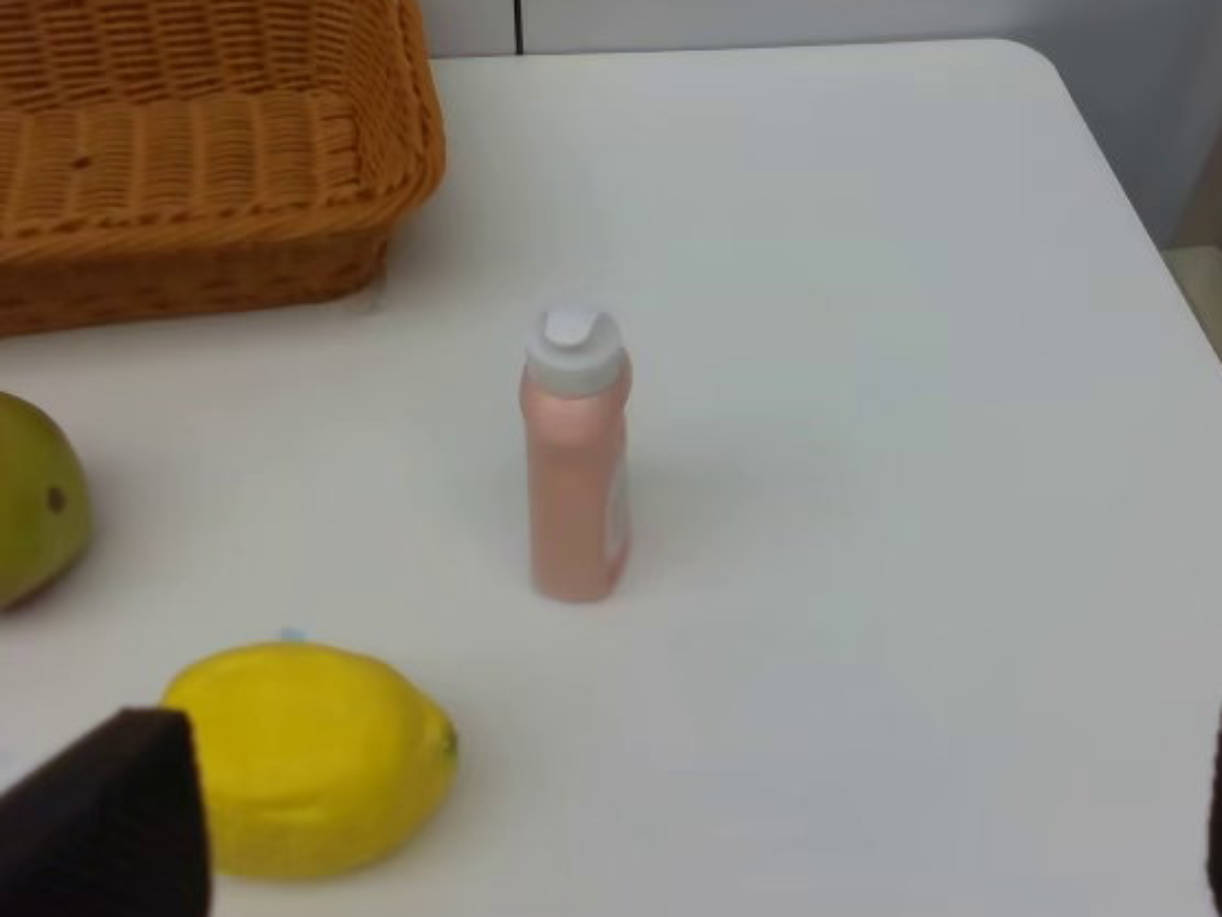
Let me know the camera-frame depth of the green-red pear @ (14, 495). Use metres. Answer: 0.410 metres
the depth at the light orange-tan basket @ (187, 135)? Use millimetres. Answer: 607 millimetres
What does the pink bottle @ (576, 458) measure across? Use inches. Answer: 1.2 inches
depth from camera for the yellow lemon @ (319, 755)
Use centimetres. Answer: 35.0 centimetres
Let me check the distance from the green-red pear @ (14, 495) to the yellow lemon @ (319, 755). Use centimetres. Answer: 14.0 centimetres
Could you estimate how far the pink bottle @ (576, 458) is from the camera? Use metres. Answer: 0.407 metres
